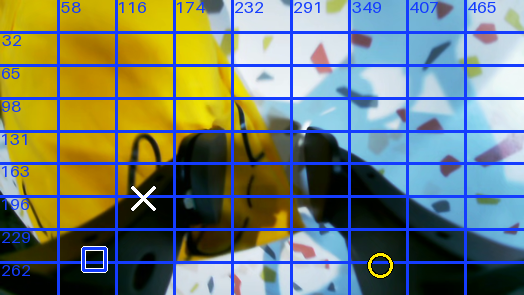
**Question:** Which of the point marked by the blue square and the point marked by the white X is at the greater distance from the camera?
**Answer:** point marked by the white X

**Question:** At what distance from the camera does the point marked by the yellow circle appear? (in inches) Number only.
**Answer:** 2.6

